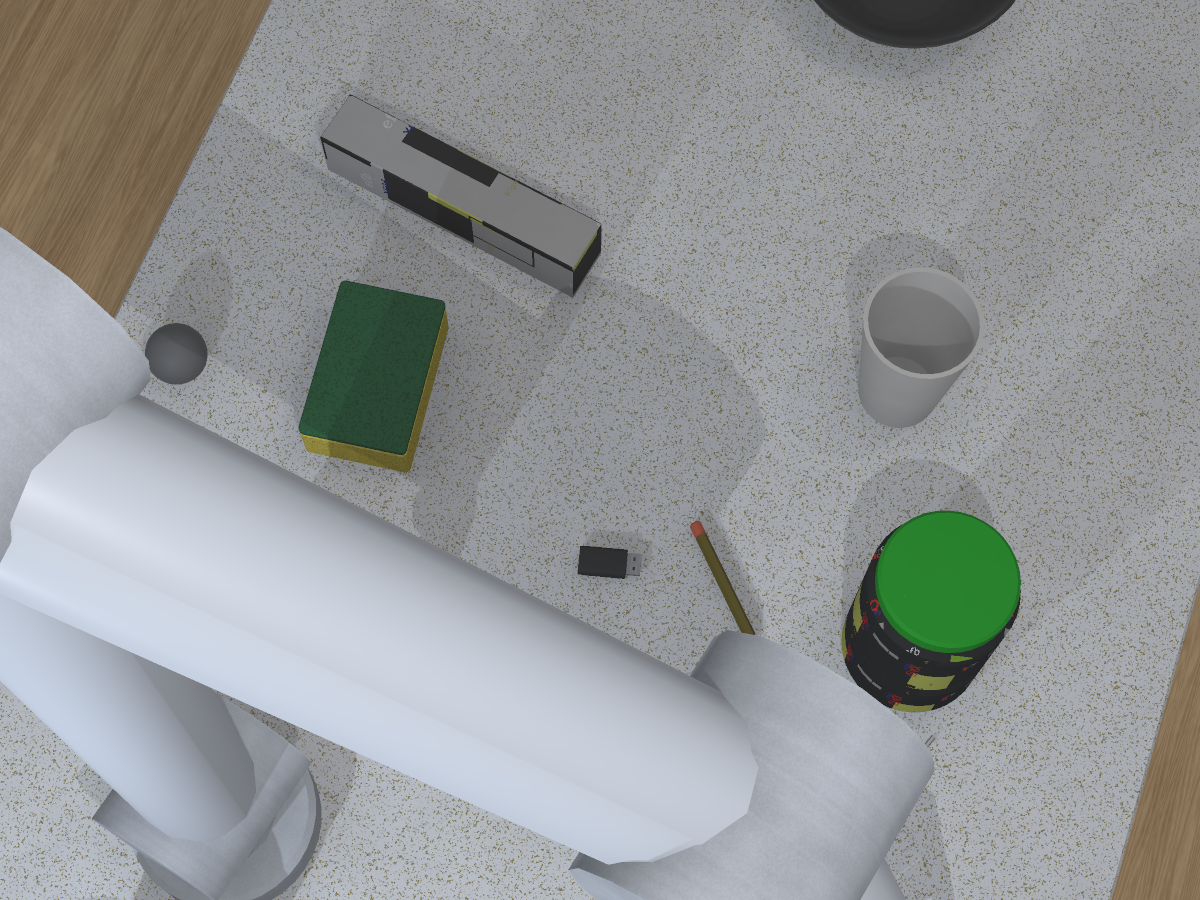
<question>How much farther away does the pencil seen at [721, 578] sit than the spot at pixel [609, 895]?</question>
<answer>My estimate is 0.63 meters.</answer>
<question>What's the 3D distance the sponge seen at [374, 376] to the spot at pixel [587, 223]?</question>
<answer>The distance is about 0.17 meters.</answer>
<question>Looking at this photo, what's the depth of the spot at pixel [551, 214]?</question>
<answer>Around 1.34 meters.</answer>
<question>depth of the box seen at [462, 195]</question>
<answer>1.34 meters from the camera.</answer>
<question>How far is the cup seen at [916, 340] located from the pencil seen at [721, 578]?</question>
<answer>Looks like 0.20 meters.</answer>
